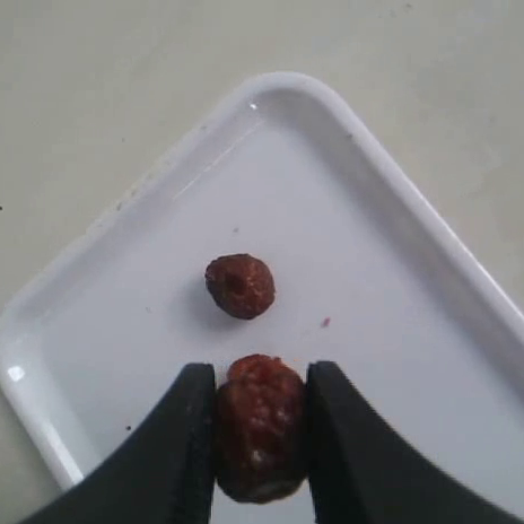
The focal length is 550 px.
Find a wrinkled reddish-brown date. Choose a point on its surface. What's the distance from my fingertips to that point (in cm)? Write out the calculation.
Where the fingertips would meet: at (262, 405), depth ≈ 12.0 cm
Wrinkled reddish-brown date: at (261, 400), depth ≈ 10.4 cm
Forward = object depth - fingertip depth = 10.4 - 12.0 = -1.6 cm
Right of the fingertips ≈ 0.0 cm
Down from the fingertips ≈ -0.5 cm
Total distance = √(forward² + right² + down²) = √((-1.6)² + 0.0² + (-0.5)²) = 1.7 cm
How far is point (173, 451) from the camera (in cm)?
8.2
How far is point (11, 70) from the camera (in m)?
0.259
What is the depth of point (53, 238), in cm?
25.4
